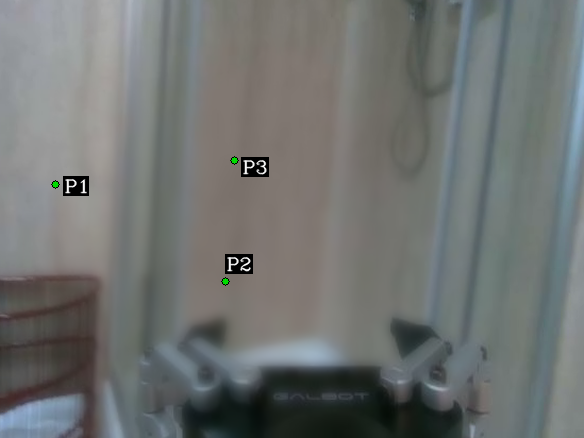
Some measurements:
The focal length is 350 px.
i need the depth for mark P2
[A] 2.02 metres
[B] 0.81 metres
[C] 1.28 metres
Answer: C
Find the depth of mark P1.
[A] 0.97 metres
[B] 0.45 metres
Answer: A
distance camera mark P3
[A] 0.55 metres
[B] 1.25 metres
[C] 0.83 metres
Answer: B
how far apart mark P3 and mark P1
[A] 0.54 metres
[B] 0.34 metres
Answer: A
